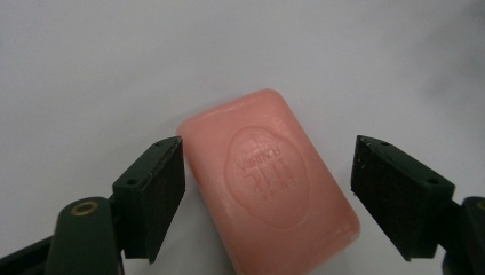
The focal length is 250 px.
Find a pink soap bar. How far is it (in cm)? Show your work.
Pixel: (285, 218)
Edges: (212, 213), (320, 159)
Size in the image = sqrt((320 - 212)**2 + (213 - 159)**2) = 121 px
Real size ~ 5.0 cm
Distance from the camera = focal length * real size / size in the image = 250 * 5.0 / 121 = 10.3 cm
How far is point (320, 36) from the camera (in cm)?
16.7
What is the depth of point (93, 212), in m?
0.06
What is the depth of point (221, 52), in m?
0.15
